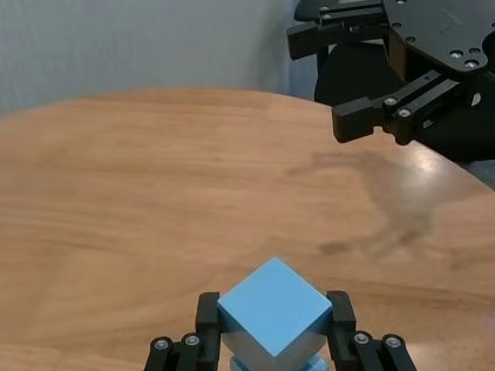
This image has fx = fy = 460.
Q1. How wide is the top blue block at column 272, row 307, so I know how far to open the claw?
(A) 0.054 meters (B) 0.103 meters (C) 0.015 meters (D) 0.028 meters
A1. D

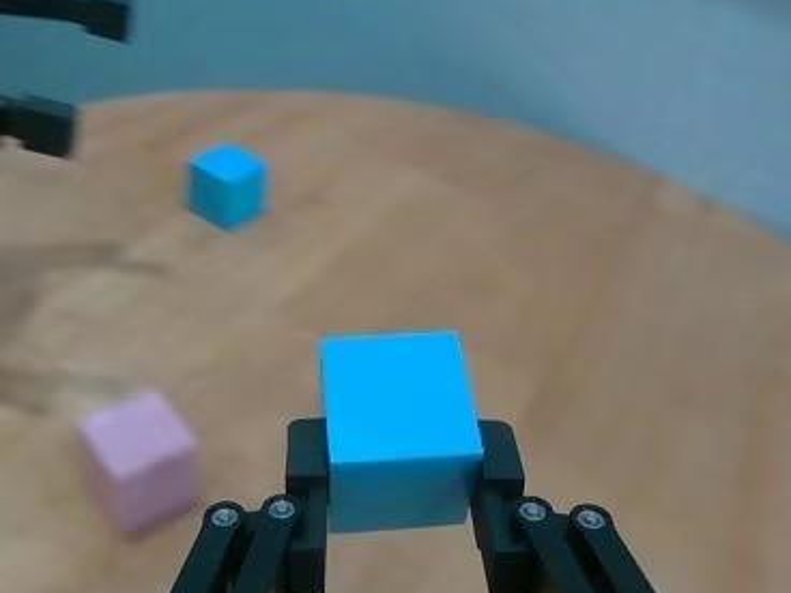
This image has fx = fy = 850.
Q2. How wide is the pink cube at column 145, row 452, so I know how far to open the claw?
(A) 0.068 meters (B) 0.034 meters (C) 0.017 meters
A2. B

